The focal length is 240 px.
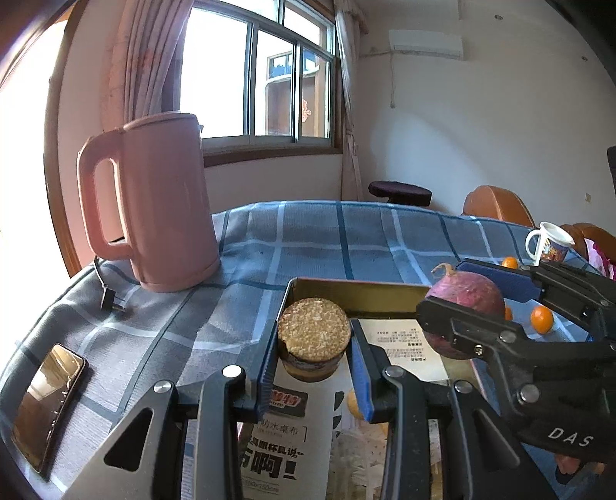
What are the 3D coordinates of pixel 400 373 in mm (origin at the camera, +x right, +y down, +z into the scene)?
(32, 39, 74)

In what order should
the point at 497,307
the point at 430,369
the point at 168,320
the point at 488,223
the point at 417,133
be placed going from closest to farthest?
1. the point at 497,307
2. the point at 430,369
3. the point at 168,320
4. the point at 488,223
5. the point at 417,133

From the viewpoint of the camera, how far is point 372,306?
0.774 feet

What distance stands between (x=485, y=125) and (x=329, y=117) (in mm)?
1636

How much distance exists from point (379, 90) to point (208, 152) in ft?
6.82

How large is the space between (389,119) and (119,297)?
271.5 cm

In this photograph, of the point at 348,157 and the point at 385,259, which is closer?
the point at 385,259

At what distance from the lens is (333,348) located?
0.10 metres

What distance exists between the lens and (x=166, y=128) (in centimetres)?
20.1

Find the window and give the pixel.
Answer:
[254,77]

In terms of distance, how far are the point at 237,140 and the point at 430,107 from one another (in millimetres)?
1993

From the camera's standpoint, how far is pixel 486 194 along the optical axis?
123.8 cm

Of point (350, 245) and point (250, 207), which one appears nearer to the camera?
point (350, 245)

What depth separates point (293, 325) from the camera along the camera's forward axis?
105mm

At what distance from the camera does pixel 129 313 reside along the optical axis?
8.88 inches

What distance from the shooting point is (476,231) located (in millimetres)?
399

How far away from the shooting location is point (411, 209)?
0.42 m

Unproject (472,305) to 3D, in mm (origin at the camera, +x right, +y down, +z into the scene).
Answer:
(76, 19, 91)
